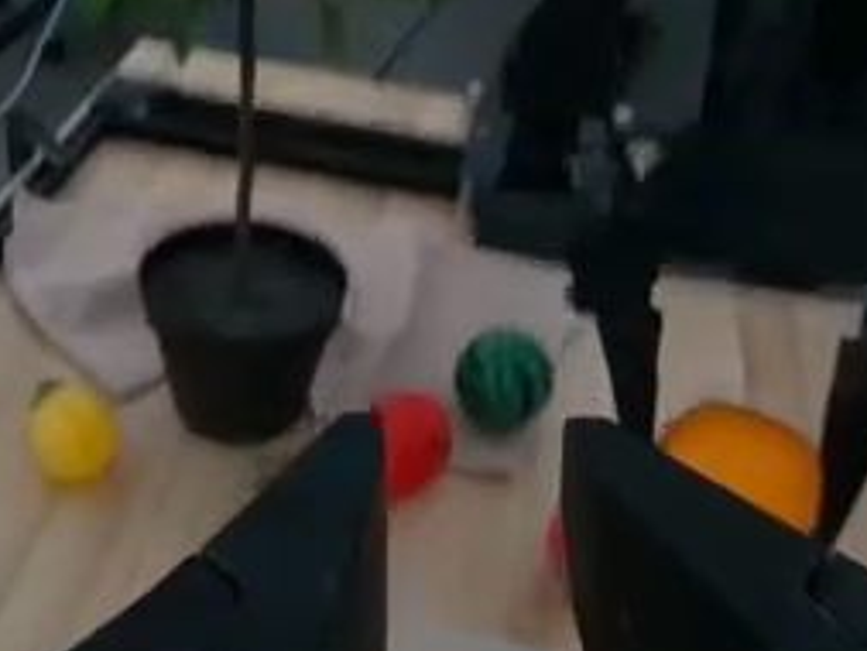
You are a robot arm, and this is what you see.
Can you estimate how wide the yellow fruit at (70,416) actually is?
approx. 0.048 m
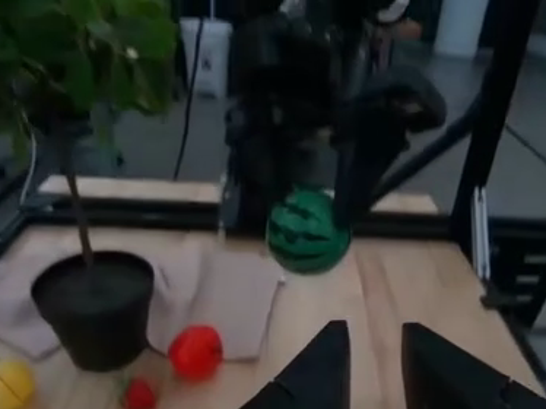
Can you estimate how wide the green striped toy watermelon actually is?
approx. 0.050 m
